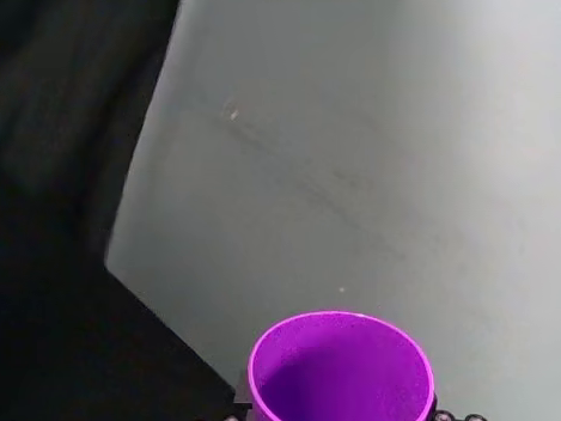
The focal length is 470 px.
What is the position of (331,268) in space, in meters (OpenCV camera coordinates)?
(0.084, 0.094, 0.759)

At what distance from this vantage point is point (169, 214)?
916 mm

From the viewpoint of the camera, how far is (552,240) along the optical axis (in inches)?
23.75

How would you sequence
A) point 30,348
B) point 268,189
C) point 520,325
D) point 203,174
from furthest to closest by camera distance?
point 203,174 → point 268,189 → point 520,325 → point 30,348

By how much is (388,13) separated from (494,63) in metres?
0.173

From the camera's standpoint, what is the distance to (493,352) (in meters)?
0.649

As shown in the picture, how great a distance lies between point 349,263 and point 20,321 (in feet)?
1.506

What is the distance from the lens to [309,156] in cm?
76.4

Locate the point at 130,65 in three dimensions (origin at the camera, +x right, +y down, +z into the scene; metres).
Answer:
(-0.251, -0.245, 0.802)

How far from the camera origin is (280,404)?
162mm

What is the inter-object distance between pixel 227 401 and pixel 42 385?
172 mm

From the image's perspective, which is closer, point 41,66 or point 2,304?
point 2,304

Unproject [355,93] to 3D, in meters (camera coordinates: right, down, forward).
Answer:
(0.116, -0.179, 0.721)

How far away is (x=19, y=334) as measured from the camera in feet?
1.453

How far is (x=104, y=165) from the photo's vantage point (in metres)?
0.836

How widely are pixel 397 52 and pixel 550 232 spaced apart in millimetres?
331

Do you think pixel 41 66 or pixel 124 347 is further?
pixel 41 66

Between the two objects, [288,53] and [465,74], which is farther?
[288,53]

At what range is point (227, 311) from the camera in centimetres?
86.6

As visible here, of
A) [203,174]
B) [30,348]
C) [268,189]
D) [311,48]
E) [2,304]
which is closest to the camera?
[30,348]

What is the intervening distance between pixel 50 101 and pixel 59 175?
132mm

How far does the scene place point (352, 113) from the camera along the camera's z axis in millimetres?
725

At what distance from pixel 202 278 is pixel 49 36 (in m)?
0.482
